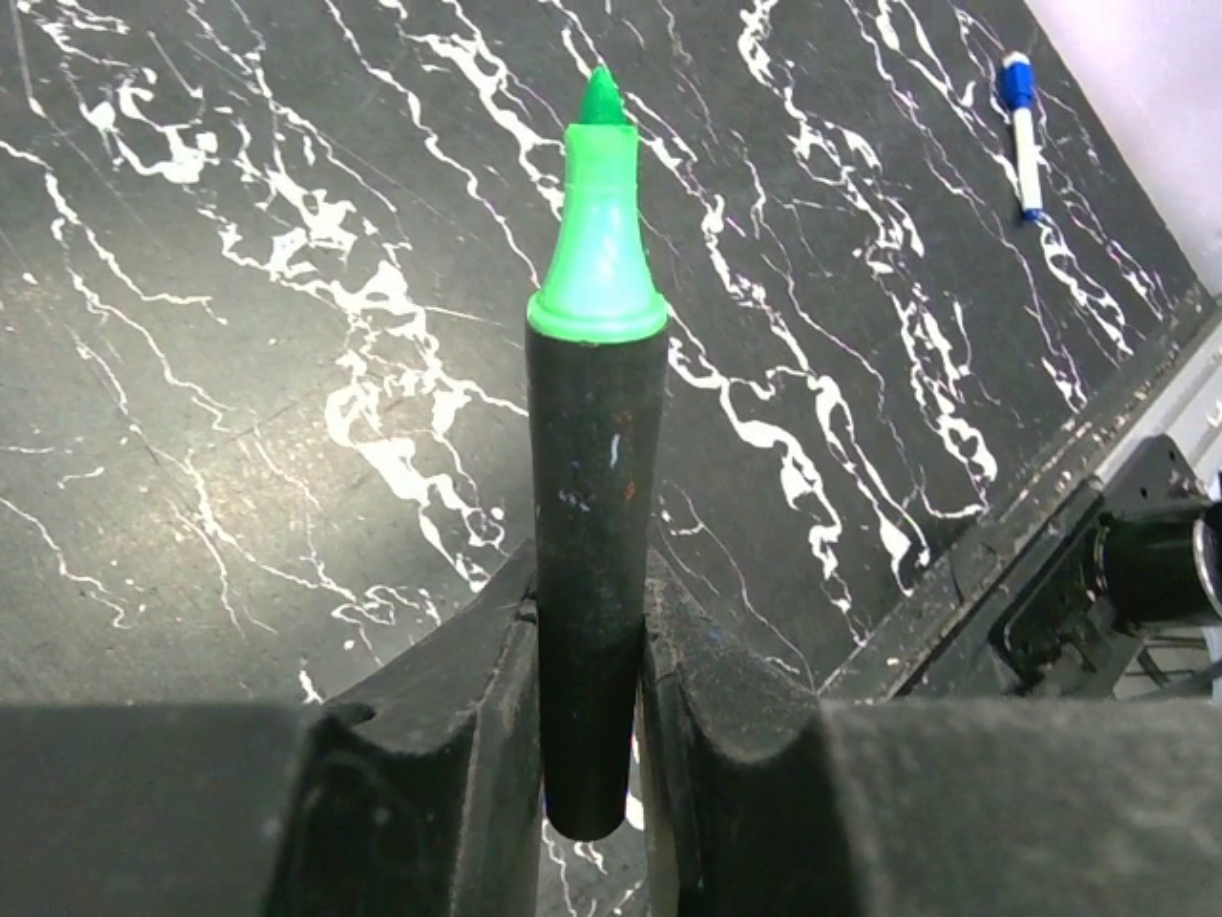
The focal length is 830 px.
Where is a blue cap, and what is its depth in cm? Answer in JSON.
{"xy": [1014, 85], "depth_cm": 50.3}
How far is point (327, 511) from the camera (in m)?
0.292
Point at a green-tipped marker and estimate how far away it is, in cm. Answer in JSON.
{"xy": [598, 310], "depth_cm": 8.7}
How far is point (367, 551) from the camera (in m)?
0.294
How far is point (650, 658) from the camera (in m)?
0.097
